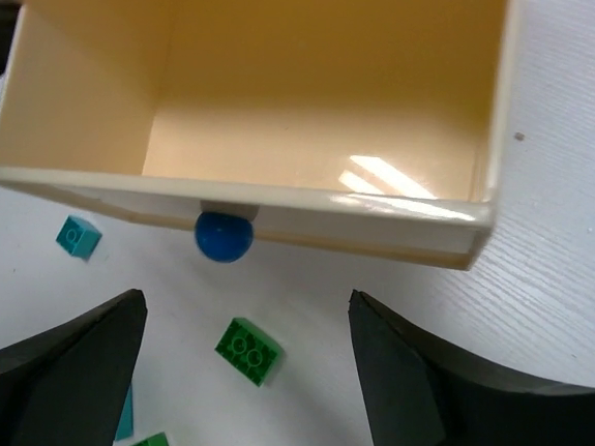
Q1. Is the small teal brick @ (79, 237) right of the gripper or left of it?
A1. left

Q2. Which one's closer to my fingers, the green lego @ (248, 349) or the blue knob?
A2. the blue knob

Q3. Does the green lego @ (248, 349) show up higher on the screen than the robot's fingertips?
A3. no

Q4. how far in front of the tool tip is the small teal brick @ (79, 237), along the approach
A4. 19.1 cm

